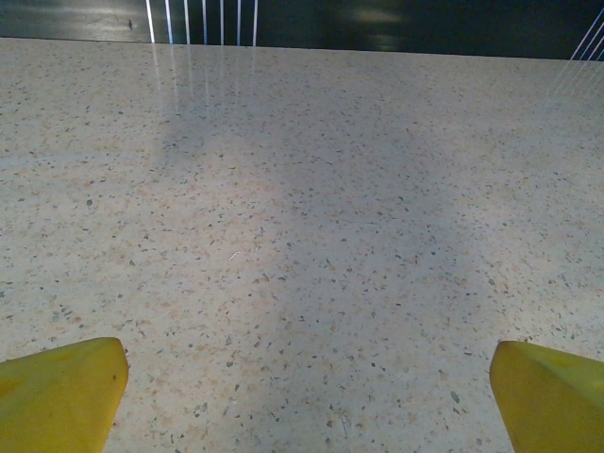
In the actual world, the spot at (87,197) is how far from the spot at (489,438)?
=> 25.7 cm
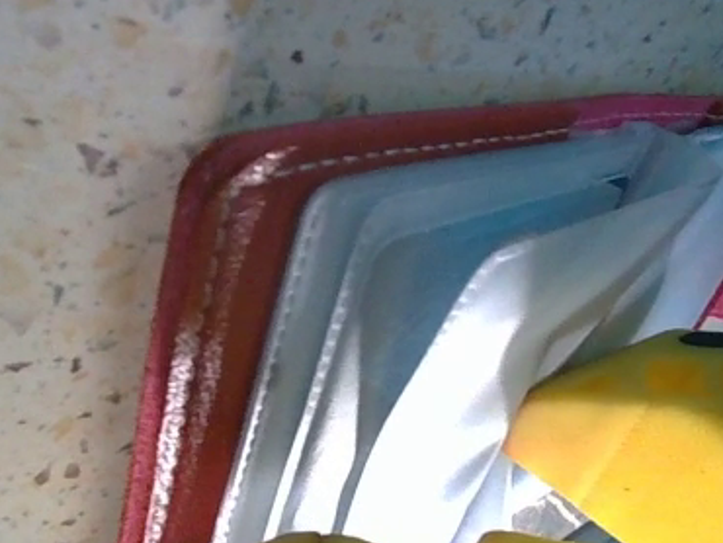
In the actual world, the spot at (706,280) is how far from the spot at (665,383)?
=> 5.2 cm
